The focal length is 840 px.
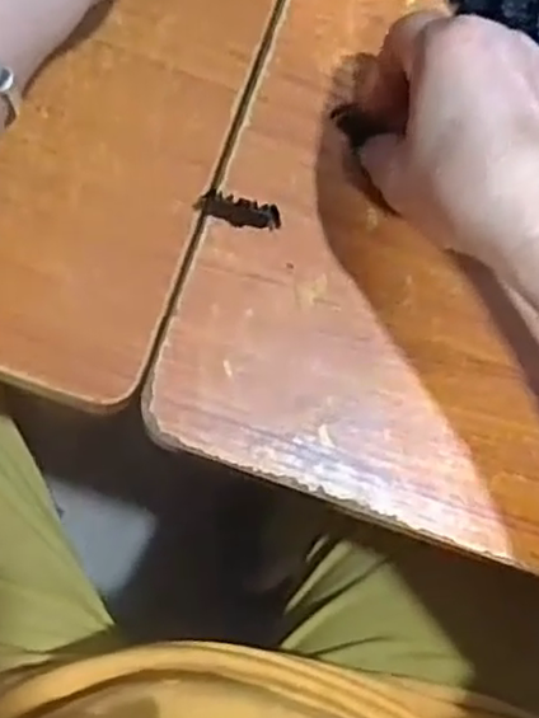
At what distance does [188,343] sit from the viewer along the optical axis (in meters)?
0.37

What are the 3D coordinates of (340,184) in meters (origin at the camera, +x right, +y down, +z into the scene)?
(0.032, -0.080, 0.403)

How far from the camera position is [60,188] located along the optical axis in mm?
379

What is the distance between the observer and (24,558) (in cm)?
48.3

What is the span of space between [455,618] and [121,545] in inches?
20.17

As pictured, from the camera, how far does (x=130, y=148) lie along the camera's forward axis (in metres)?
0.39

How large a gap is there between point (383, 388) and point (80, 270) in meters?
0.14

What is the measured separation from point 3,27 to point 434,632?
0.36m

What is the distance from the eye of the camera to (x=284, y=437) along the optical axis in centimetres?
37.3

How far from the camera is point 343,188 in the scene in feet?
1.32

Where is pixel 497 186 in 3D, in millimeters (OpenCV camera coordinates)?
(79, -59, 307)

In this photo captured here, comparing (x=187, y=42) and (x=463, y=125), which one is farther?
(x=187, y=42)

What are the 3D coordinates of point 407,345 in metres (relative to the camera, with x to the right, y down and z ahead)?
(0.062, -0.005, 0.394)

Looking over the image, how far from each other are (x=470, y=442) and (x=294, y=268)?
0.372ft

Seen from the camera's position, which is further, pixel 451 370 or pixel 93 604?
pixel 93 604

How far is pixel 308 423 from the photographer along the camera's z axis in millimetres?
376

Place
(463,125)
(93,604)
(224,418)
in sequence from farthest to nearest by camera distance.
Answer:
(93,604)
(224,418)
(463,125)

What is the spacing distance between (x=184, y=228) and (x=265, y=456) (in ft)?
0.36

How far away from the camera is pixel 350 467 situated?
0.38 metres

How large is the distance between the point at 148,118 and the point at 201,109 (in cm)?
2.5

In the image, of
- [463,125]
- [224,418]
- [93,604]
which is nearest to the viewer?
[463,125]

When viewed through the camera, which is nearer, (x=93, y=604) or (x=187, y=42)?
(x=187, y=42)

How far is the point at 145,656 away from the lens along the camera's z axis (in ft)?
1.35
